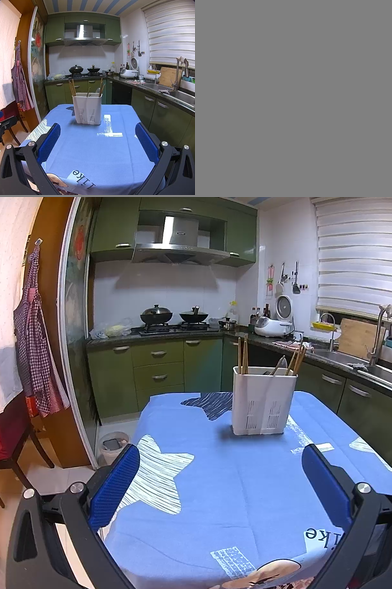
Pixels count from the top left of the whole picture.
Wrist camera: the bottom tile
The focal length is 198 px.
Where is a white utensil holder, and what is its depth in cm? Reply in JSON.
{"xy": [265, 400], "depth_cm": 44.2}
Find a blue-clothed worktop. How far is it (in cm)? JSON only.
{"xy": [238, 490], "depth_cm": 32.1}
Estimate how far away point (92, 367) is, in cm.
141.4
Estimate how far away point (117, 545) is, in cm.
19.1
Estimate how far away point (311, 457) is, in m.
0.097
